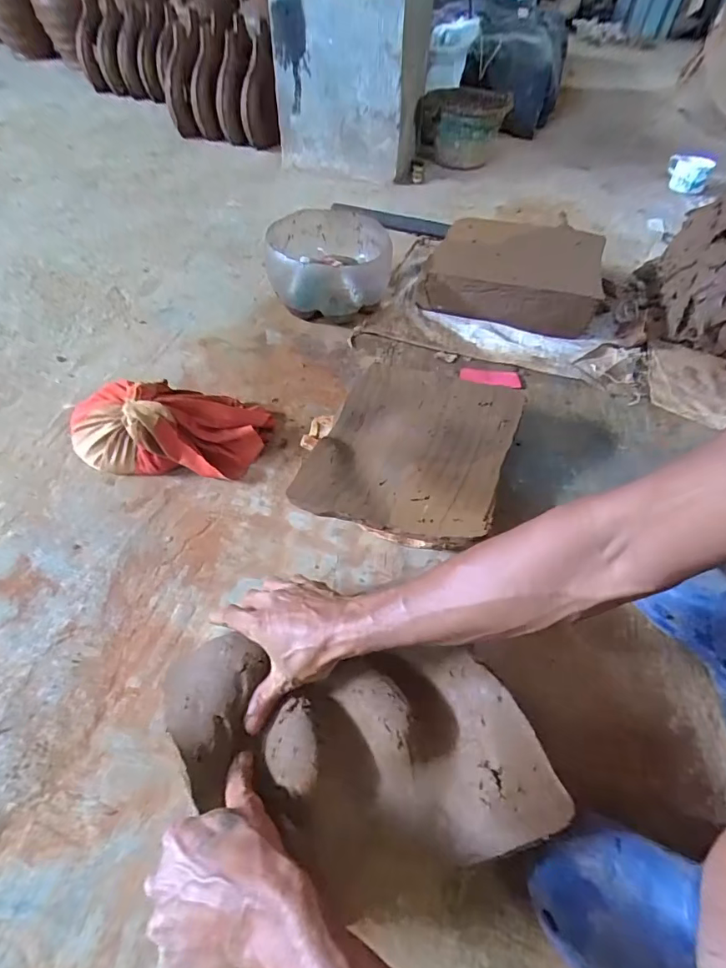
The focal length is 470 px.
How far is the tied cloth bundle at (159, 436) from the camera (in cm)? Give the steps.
Edges: (68, 423), (271, 432)
Actual size ≈ 30.0 cm
Apparent size = √((271 - 68)² + (432 - 423)²) = 203 px
Depth = focal length · actual size / apparent size = 470 · 30.0 / 203 = 69.5 cm
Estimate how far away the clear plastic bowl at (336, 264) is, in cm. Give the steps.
Edges: (265, 264), (392, 264)
Actual size ≈ 26.5 cm
Apparent size = 392 - 265 = 127 px
Depth = focal length · actual size / apparent size = 470 · 26.5 / 127 = 98.1 cm
